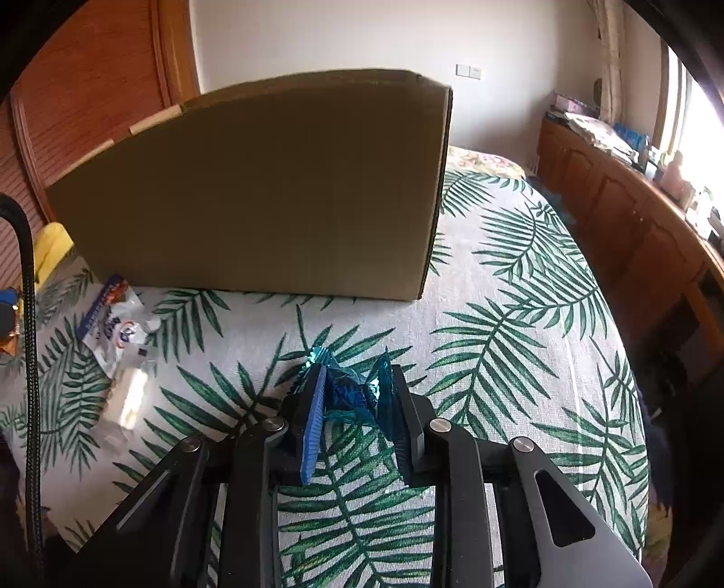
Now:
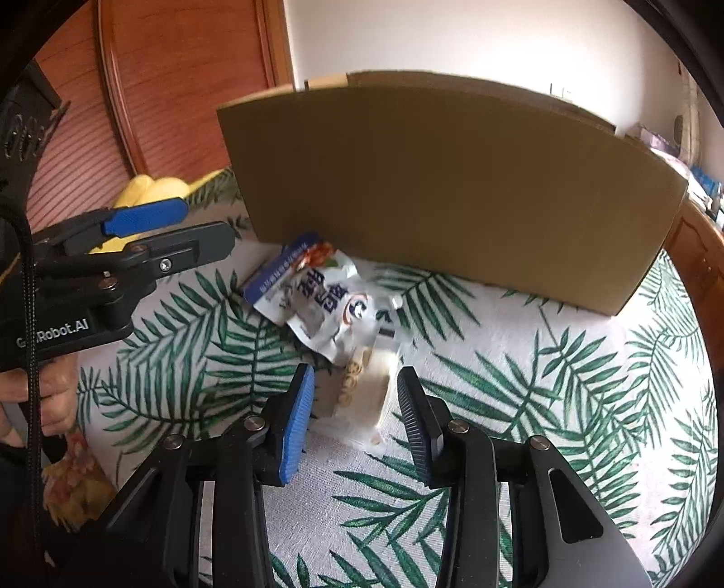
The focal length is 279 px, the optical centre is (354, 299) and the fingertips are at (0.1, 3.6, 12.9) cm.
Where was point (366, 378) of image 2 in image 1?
[119, 390]
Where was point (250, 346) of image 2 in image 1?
[81, 372]
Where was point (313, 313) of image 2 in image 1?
[105, 341]
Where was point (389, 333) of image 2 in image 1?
[144, 352]
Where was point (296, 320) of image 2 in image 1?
[99, 349]
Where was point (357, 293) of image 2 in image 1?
[127, 322]
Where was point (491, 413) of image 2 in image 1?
[212, 422]
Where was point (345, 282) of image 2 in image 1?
[125, 313]
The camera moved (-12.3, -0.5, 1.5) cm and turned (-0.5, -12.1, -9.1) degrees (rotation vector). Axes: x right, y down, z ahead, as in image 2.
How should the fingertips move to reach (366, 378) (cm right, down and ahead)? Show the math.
Match in image 1: (119, 390)
Lens distortion: too large to triangulate
Depth by eye ≈ 12.4 cm
Right of the camera = (x - centre x) × depth / focal length = (366 - 354) × 12.4 / 279 = 0.5 cm
Down from the camera = (y - centre y) × depth / focal length = (378 - 299) × 12.4 / 279 = 3.5 cm
Offset = (right, down, depth) - fingertips = (0.5, 3.5, 12.4) - (0.1, 3.6, 12.9) = (0.4, -0.1, -0.5) cm
Between the fingers? yes
